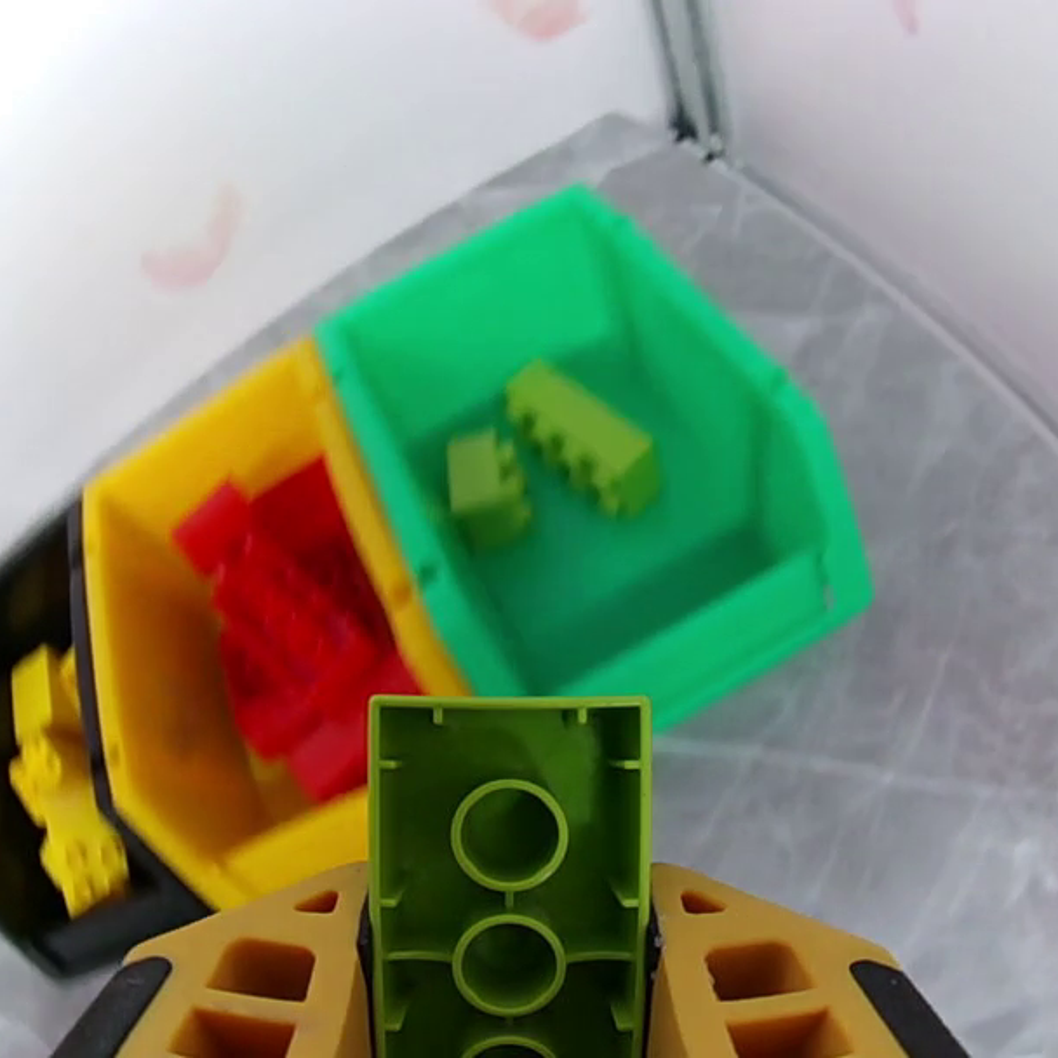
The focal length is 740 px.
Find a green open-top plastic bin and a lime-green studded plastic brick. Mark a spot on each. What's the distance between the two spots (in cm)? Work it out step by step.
Green open-top plastic bin: at (599, 307), depth: about 30.2 cm
Lime-green studded plastic brick: at (507, 803), depth: about 7.8 cm
Difference across the image: about 13.3 cm
Depth difference = 30.2 - 7.8 = 22.4 cm
Total distance = sqrt(difference across the image^2 + depth difference^2) = sqrt(13.3^2 + 22.4^2) = 26.1 cm
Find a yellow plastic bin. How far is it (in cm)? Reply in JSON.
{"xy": [227, 816], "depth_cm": 23.5}
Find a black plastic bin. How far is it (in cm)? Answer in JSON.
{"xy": [14, 611], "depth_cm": 28.9}
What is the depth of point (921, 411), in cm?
25.9
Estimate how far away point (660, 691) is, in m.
0.207
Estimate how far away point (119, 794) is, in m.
0.200
